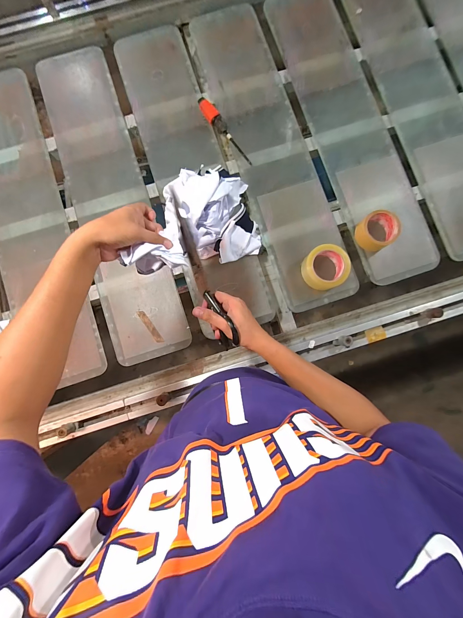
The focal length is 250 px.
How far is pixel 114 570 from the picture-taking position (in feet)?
0.586

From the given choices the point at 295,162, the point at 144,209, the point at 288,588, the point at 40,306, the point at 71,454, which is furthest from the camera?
the point at 71,454

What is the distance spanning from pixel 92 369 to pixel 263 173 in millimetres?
677

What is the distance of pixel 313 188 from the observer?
2.144ft

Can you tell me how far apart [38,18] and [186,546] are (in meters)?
1.162

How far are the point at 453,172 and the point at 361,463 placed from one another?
79.0cm

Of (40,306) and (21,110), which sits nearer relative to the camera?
(40,306)

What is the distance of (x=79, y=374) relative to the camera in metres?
0.635

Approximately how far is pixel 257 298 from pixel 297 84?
0.598 m

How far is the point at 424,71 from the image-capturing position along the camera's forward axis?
662mm

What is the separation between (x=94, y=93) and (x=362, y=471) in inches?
39.17

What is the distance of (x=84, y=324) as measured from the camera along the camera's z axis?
0.643 m

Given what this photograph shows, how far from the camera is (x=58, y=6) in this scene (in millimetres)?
667

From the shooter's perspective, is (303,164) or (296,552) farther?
(303,164)

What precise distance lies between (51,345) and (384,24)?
1100mm

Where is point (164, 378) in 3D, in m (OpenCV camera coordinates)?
(-0.169, 0.174, 0.630)

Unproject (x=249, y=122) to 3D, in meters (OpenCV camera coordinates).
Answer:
(0.048, -0.506, 0.679)

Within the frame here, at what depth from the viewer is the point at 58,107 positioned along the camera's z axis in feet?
2.229

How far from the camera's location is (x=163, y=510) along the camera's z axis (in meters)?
0.221

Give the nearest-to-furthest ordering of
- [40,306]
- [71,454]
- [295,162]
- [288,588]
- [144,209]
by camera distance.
1. [288,588]
2. [40,306]
3. [144,209]
4. [295,162]
5. [71,454]

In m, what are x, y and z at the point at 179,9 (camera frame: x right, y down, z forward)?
(-0.144, -0.835, 0.697)

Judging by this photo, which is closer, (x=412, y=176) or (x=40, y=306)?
(x=40, y=306)

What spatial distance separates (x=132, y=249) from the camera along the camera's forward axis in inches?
15.28
